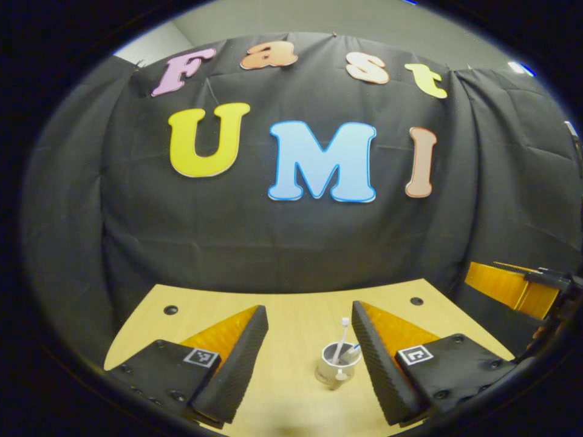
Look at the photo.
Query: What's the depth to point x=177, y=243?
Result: About 68.4 cm.
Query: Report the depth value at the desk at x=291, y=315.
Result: About 55.9 cm.
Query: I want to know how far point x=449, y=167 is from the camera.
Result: About 60.7 cm.
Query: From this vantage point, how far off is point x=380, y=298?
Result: About 62.5 cm.
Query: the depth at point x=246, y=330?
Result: About 8.3 cm.
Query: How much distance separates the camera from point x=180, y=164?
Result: About 60.0 cm.
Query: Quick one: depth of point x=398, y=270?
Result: About 73.3 cm.
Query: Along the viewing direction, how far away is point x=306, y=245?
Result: About 72.9 cm.
